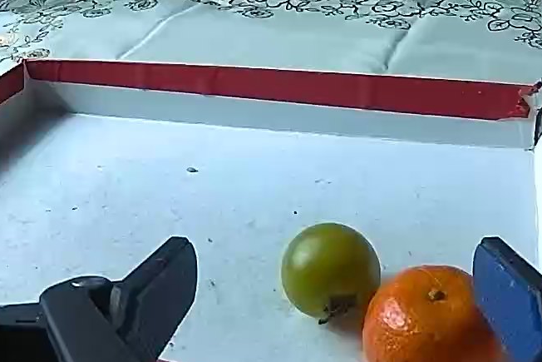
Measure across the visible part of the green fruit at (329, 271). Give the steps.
Actual span ≈ 3.4 cm
Opposite edges: (305, 312), (354, 229)
Span in pixels = √((354 - 305)² + (312 - 229)²) = 96 px
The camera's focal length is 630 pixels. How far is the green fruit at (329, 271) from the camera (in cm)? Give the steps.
Distance = focal length · actual span / span in pixels = 630 · 3.4 / 96 = 22.3 cm
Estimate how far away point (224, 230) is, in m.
0.264
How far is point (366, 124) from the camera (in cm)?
32.5
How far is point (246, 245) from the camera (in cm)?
25.5
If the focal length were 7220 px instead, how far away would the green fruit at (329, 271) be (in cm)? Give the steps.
Distance = focal length · actual span / span in pixels = 7220 · 3.4 / 96 = 255.7 cm
